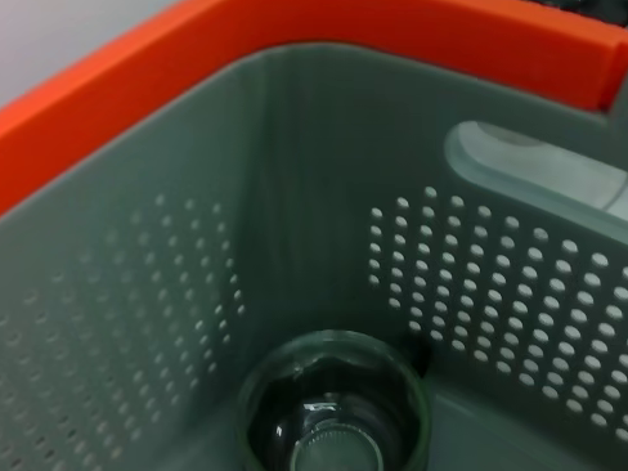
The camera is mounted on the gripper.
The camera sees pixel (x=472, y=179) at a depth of 263mm.
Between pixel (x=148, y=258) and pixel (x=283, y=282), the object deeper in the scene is pixel (x=283, y=282).
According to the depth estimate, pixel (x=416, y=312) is 325mm from the camera.
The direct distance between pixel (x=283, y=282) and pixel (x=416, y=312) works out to 56mm.
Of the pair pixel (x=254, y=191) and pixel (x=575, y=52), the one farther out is pixel (x=254, y=191).
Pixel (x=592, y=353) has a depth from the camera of 282mm.
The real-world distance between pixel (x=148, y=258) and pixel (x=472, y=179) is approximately 111mm.
